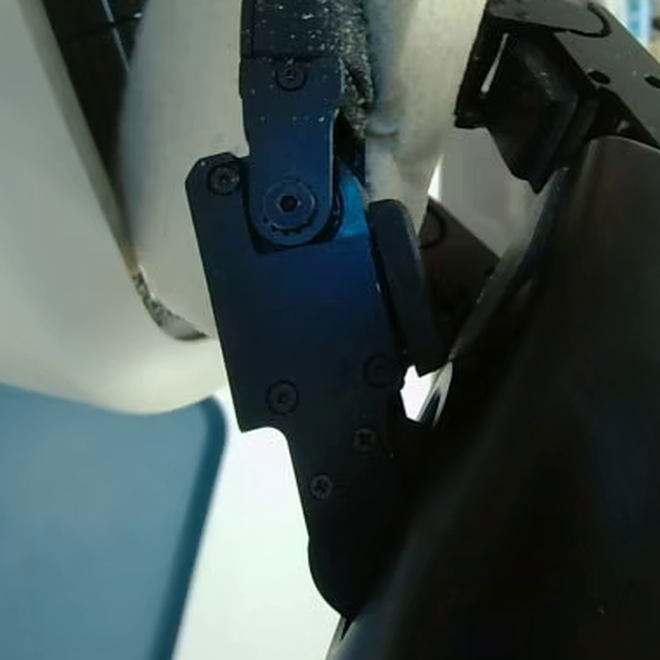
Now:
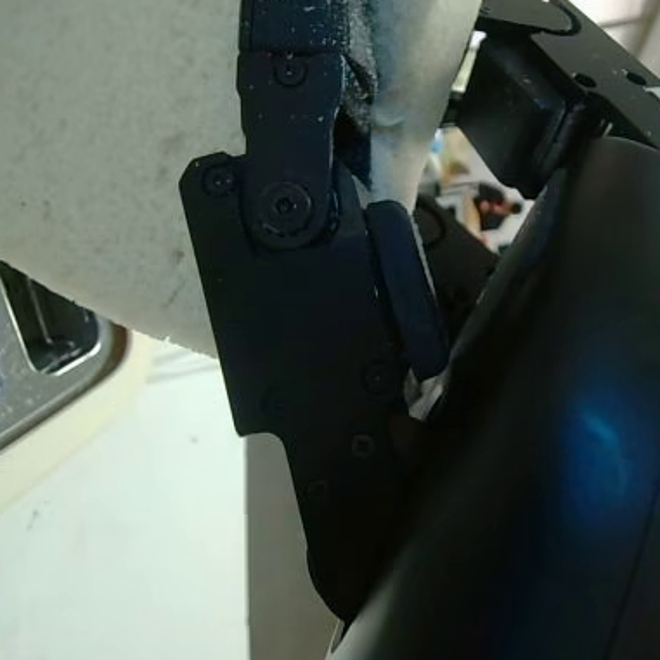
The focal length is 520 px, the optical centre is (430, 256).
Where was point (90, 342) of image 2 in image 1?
hidden
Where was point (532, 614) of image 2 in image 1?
on the gripper
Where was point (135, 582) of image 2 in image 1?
hidden
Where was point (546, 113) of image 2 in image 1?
on the gripper
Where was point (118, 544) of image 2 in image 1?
hidden
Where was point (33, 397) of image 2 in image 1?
hidden
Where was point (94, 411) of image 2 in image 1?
hidden
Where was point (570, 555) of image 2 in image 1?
on the gripper
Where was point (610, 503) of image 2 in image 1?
on the gripper
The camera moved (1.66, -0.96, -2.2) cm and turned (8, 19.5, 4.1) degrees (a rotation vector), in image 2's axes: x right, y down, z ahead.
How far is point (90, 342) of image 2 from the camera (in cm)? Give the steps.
In image 1: hidden, so can't triangulate
Estimated depth ≈ 18.6 cm
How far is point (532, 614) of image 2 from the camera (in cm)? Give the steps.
In image 1: it moves with the camera, so can't triangulate
Estimated depth ≈ 5.0 cm
